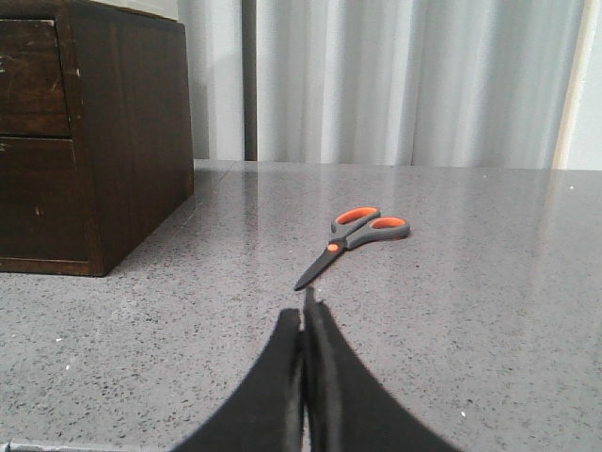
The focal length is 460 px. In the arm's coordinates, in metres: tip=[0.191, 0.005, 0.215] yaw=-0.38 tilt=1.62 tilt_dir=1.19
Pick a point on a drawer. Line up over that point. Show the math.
Drawer: at (32, 91)
Going straight down, the gripper lands: below the picture
Offset right in the picture: about -0.193 m
Offset up in the picture: about 0.241 m
Picture right, in the arm's axes = (cos(yaw), sin(yaw)) = (cos(-0.38), sin(-0.38)) = (0.929, -0.371)
Picture up, in the arm's axes = (-sin(yaw), cos(yaw)) = (0.371, 0.929)
Move = offset right * picture right + offset up * picture up = -0.193 * (0.929, -0.371) + 0.241 * (0.371, 0.929) = (-0.090, 0.295) m
New position = tip + move = (0.191, 0.005) + (-0.090, 0.295) = (0.101, 0.300) m
Distance to move = sqrt((-0.090)^2 + 0.295^2) = 0.308 m
Lined up before the move (within 0.02 m)? 0.308 >= 0.02, so no
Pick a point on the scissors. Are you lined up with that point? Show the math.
Scissors: at (358, 226)
Going straight down, the gripper lands: below the picture
Offset right in the picture: about 0.058 m
Offset up in the picture: about 0.365 m
Picture right, in the arm's axes = (cos(yaw), sin(yaw)) = (cos(-0.38), sin(-0.38)) = (0.929, -0.371)
Picture up, in the arm's axes = (-sin(yaw), cos(yaw)) = (0.371, 0.929)
Move = offset right * picture right + offset up * picture up = 0.058 * (0.929, -0.371) + 0.365 * (0.371, 0.929) = (0.189, 0.318) m
New position = tip + move = (0.191, 0.005) + (0.189, 0.318) = (0.380, 0.323) m
Distance to move = sqrt(0.189^2 + 0.318^2) = 0.370 m
Lined up (within 0.02 m)? 0.370 >= 0.02, so no
